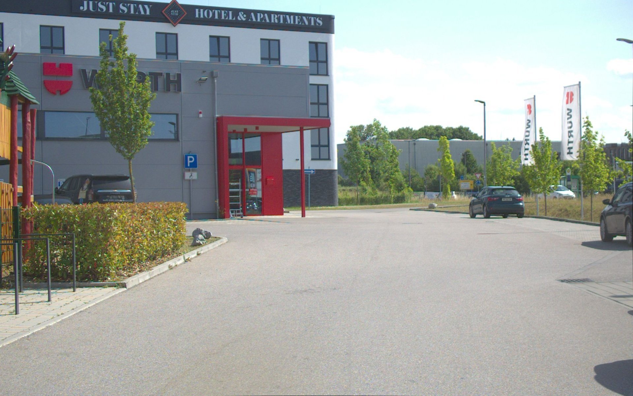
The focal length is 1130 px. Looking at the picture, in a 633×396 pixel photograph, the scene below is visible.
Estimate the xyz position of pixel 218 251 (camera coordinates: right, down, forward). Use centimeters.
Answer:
(-215, 128, 2523)

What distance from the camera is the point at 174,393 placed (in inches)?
315

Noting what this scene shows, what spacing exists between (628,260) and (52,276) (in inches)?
433

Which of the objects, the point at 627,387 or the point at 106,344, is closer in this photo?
the point at 627,387

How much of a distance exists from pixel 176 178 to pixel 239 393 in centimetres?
4006

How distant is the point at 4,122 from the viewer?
20778mm

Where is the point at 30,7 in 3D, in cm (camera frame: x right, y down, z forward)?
(-1871, -1219, 7453)

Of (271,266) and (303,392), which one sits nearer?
(303,392)

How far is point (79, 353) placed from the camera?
985 cm

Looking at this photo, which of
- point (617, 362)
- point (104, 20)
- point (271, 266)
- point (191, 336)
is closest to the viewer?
point (617, 362)

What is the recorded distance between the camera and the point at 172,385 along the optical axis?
826cm

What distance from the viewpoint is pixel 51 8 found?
7513cm

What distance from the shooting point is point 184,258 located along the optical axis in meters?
21.5

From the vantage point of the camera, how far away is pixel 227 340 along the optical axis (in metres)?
10.8

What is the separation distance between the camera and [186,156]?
4777cm

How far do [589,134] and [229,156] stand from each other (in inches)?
810

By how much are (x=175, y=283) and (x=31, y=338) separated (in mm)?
6245

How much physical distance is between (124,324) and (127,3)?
68236mm

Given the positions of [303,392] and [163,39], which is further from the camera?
[163,39]

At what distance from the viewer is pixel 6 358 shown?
31.2 feet

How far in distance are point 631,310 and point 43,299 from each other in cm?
731

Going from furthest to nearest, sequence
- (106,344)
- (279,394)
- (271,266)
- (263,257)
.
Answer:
(263,257) → (271,266) → (106,344) → (279,394)

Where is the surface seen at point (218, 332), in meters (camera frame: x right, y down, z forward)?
(-0.97, 1.38, 11.35)
